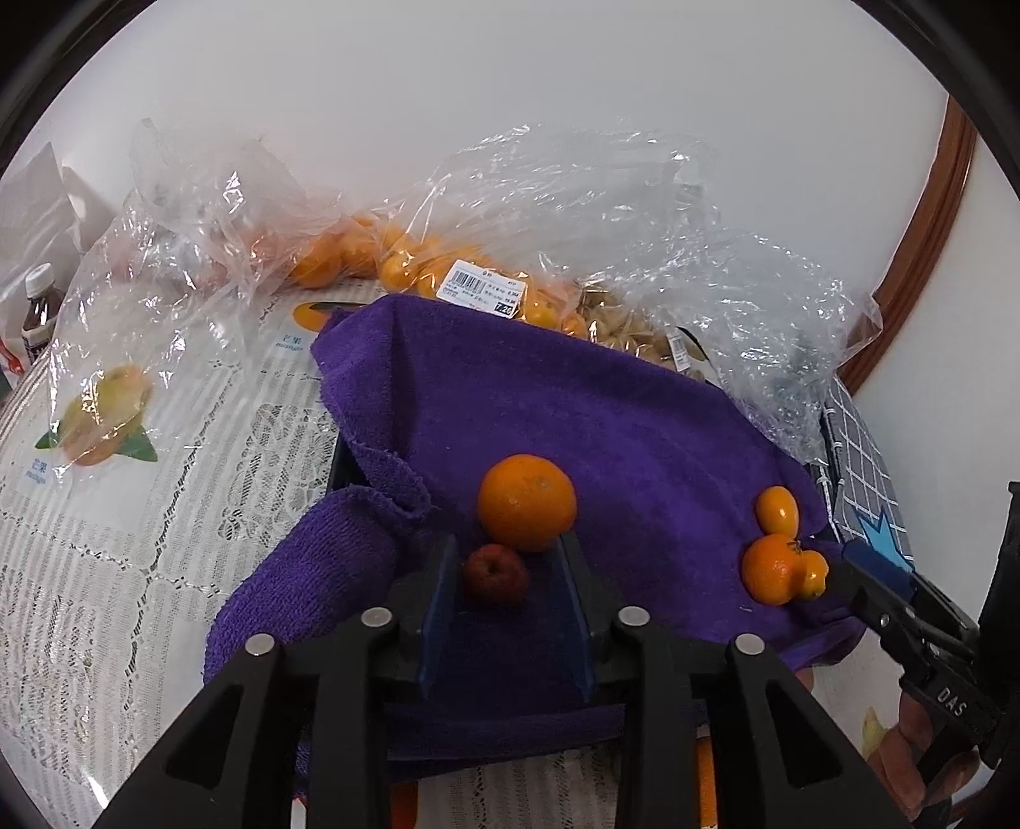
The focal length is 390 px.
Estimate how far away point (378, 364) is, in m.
0.157
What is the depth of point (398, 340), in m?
0.181
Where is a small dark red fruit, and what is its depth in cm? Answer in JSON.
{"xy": [496, 572], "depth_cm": 12.9}
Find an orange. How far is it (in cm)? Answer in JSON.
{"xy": [527, 501], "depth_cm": 14.3}
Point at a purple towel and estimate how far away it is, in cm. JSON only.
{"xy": [574, 415], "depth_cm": 22.7}
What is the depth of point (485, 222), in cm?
26.4
